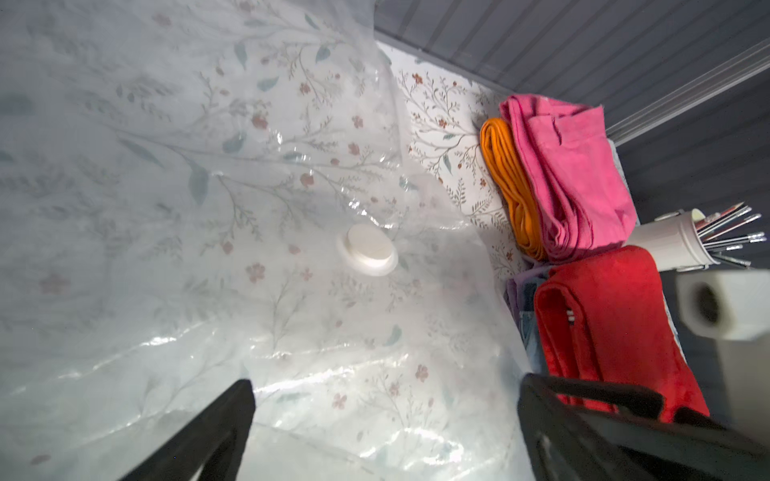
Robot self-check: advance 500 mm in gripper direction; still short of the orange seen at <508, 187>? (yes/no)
no
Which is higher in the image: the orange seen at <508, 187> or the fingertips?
the orange seen at <508, 187>
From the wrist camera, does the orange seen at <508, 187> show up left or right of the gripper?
right
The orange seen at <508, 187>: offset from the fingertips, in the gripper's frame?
right: 190 mm, down: 31 mm, forward: 337 mm
